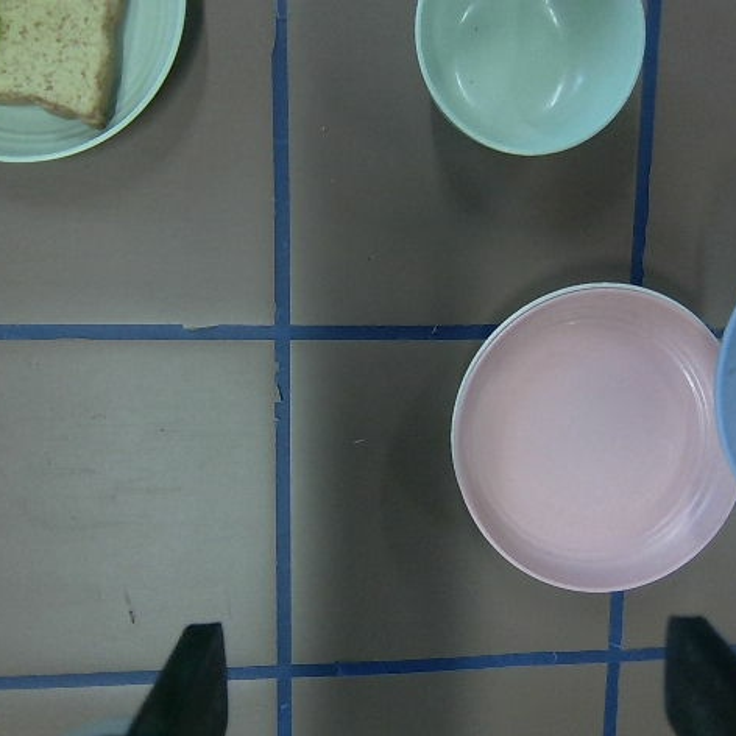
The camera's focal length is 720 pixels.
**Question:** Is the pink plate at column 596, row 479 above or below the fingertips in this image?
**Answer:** In the image, the pink plate at column 596, row 479 is above the fingertips.

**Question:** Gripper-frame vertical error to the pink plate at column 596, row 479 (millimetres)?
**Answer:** Move 52 millimetres down.

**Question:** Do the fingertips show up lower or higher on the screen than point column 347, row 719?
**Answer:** In the photo, the fingertips appear higher than point column 347, row 719.

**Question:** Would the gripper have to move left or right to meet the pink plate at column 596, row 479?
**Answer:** right

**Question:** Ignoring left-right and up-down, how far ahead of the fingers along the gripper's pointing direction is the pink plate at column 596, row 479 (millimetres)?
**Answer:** That'd be 347 millimetres.

